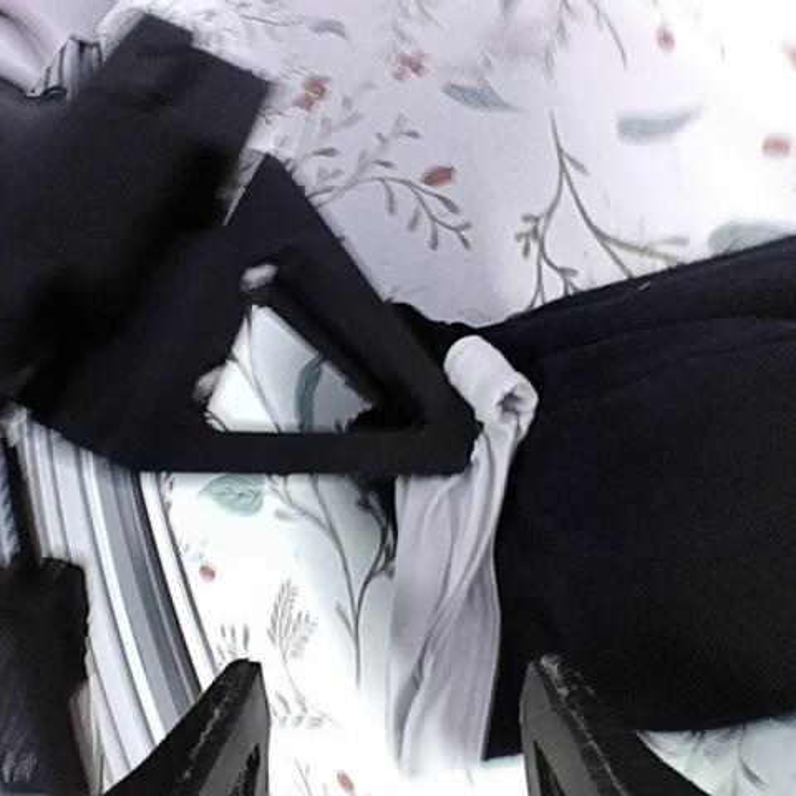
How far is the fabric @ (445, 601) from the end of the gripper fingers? 1.5 inches
